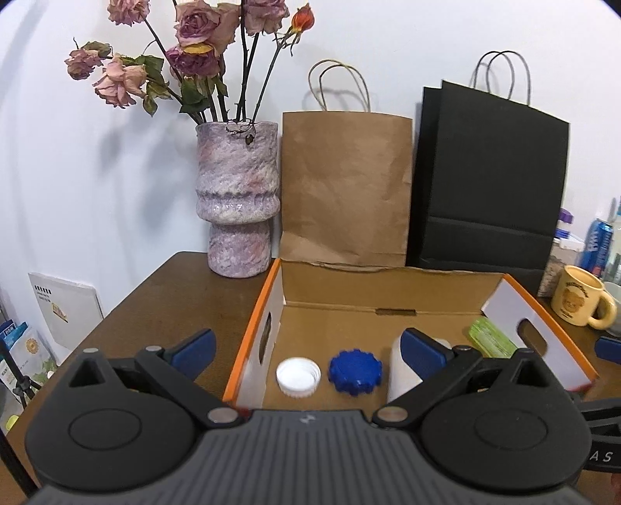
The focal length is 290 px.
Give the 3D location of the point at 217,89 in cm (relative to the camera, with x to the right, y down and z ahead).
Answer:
(-11.9, -22.1, 31.8)

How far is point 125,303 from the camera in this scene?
0.363 metres

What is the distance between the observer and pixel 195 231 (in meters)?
0.552

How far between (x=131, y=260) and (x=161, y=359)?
64.3 centimetres

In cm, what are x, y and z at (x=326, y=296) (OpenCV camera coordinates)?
(2.4, 5.0, 38.0)

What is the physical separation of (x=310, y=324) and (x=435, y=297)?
0.578 ft

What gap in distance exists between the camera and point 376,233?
436mm

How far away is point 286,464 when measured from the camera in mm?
44

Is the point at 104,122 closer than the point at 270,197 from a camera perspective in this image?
No

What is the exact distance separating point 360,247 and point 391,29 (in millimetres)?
385

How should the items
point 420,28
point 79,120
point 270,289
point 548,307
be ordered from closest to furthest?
point 270,289, point 420,28, point 548,307, point 79,120

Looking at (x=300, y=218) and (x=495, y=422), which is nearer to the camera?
(x=495, y=422)

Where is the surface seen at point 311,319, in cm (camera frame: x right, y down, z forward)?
(0.3, 7.6, 36.2)

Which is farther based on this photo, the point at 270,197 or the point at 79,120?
the point at 79,120

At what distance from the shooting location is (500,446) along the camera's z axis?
0.040 metres

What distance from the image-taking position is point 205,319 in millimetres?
352

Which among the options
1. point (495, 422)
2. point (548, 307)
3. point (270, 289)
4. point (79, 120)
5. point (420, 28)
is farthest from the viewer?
point (79, 120)

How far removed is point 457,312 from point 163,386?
40.4 centimetres

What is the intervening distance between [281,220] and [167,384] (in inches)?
17.62

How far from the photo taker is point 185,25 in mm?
216

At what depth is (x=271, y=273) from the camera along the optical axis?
0.319 metres

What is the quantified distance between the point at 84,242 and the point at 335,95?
70.6 centimetres

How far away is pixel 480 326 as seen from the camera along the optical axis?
30.8cm
